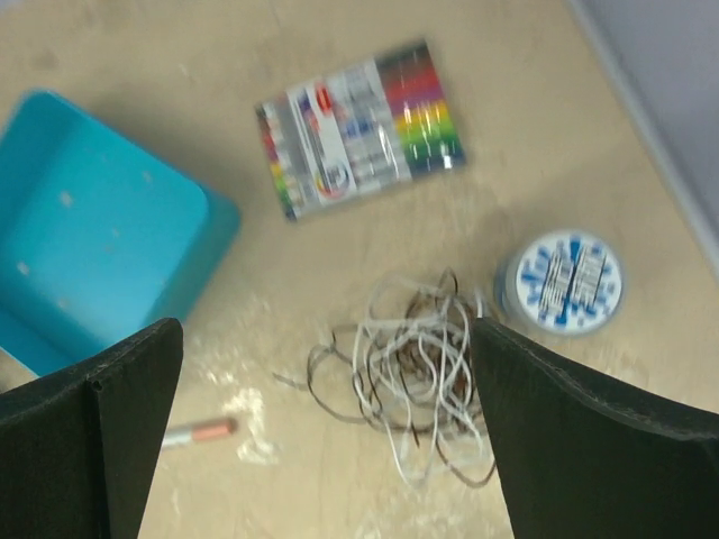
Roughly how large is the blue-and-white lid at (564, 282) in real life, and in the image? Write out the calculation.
Real span ~ 5.9 cm
Edges: (516, 282), (624, 282)
Span in the image = 624 - 516 = 108 px
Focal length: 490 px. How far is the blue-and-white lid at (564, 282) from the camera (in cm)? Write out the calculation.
Depth = focal length * real span / span in the image = 490 * 5.9 / 108 = 26.8 cm
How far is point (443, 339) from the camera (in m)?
0.336
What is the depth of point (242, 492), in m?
0.381
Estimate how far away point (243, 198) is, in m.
0.395
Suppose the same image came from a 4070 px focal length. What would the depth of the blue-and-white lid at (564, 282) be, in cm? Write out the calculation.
Depth = focal length * real span / span in the image = 4070 * 5.9 / 108 = 222.3 cm
